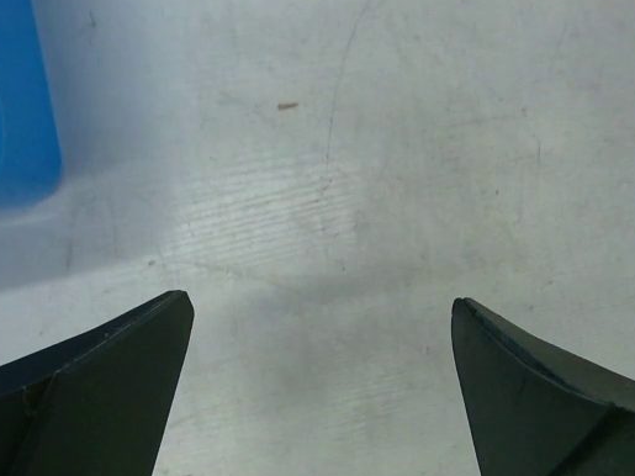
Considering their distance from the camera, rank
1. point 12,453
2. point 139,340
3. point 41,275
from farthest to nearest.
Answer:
1. point 41,275
2. point 139,340
3. point 12,453

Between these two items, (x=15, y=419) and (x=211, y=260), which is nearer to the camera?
(x=15, y=419)

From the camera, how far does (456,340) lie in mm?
143

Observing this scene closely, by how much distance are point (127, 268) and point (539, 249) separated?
0.250 meters

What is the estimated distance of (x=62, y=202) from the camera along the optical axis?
288 mm

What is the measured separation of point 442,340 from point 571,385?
0.724 feet

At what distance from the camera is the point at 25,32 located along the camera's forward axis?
26.9 centimetres

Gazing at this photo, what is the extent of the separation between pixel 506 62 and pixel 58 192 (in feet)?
0.925

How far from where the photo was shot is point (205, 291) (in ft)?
0.949

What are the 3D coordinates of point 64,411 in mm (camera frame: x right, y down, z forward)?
(-44, 30, 84)

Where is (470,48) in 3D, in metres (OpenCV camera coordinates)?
(0.095, -0.117, 0.299)

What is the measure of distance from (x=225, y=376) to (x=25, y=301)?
0.124 m

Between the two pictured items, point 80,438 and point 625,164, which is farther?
point 625,164

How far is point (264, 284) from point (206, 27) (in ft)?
0.515

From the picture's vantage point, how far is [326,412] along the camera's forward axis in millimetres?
289

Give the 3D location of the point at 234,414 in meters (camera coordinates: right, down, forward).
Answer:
(-0.049, 0.105, 0.287)

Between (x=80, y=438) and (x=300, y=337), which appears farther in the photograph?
(x=300, y=337)

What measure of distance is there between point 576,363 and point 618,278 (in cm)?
25.1

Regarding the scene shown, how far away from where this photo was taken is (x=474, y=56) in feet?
0.981

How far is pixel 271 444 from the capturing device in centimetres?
28.8

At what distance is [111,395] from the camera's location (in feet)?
0.329

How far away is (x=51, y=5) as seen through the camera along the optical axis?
0.954ft

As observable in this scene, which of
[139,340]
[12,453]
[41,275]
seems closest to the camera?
[12,453]
